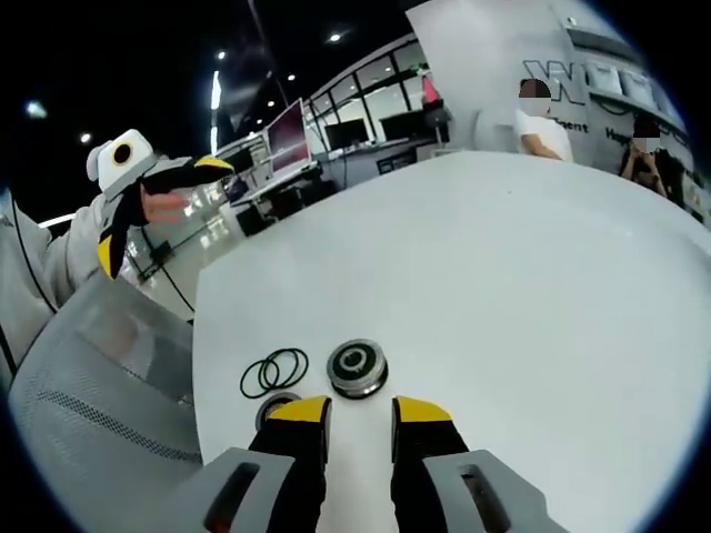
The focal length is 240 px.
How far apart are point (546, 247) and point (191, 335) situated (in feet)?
1.74

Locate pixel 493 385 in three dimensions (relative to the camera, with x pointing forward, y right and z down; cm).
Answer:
(12.5, 8.9, 6.8)

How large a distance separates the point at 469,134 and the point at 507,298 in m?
2.12

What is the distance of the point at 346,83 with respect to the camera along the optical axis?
286.9 cm

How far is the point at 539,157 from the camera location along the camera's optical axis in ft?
2.01

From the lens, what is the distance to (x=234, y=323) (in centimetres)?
27.0

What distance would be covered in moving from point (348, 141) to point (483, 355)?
2.62 meters

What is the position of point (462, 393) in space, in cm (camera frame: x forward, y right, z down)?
(12.9, 6.8, 7.2)

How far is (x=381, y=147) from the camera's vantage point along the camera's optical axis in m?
1.79

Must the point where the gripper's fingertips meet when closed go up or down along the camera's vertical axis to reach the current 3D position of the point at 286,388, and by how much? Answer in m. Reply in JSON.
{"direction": "down", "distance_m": 0.025}

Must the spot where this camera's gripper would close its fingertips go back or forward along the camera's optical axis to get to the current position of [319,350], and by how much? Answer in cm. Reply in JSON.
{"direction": "forward", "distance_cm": 7.2}

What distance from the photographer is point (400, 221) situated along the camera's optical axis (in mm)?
375

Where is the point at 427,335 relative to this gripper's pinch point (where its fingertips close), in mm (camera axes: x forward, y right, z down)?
(52, 51, -19)

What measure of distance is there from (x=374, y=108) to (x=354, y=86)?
57.6cm

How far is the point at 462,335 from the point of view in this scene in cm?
16.6

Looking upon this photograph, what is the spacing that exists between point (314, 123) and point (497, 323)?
4.90 meters

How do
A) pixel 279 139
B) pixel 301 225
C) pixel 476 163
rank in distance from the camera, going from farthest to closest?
pixel 279 139 > pixel 476 163 > pixel 301 225

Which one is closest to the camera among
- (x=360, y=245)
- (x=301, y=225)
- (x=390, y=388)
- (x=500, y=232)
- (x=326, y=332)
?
(x=390, y=388)

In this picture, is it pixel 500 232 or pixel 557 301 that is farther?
pixel 500 232

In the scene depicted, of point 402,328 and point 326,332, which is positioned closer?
point 402,328

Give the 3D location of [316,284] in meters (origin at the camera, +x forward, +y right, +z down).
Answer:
(0.288, -0.053, 0.003)

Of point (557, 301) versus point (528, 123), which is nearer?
point (557, 301)

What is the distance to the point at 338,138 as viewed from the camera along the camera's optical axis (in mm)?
2170

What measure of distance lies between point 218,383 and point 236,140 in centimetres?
505.4

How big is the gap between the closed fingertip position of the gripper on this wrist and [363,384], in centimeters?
1.9

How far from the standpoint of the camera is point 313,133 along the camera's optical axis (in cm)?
373.0

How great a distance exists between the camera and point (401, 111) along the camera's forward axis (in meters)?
2.63
